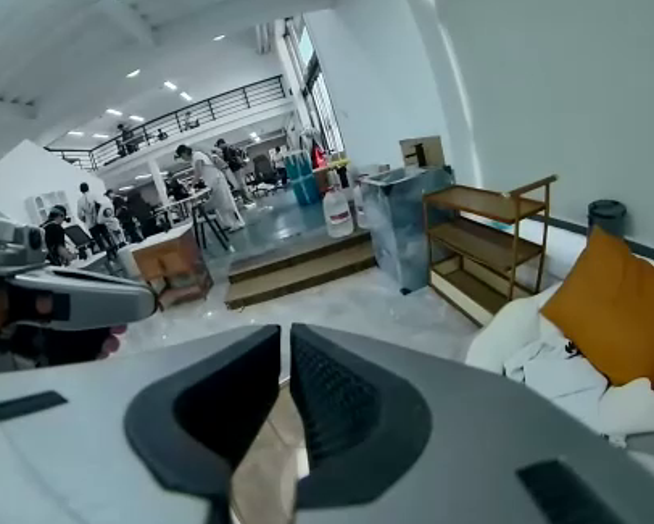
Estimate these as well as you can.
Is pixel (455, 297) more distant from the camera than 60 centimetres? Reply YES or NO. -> YES
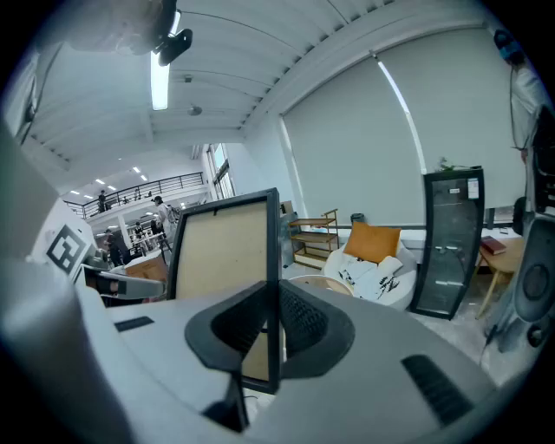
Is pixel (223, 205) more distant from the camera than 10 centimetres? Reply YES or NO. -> YES
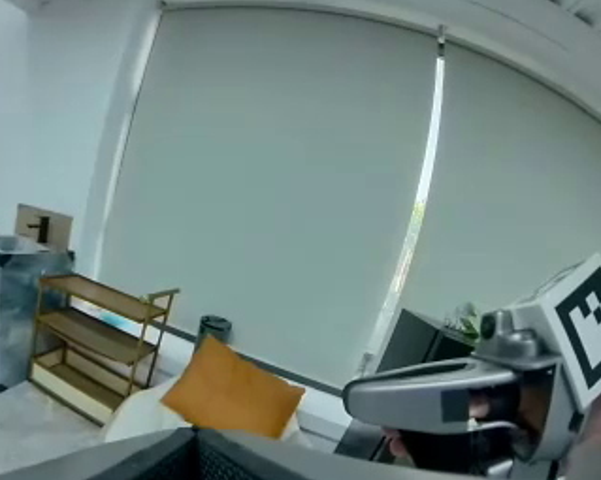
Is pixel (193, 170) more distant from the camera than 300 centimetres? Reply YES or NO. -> NO
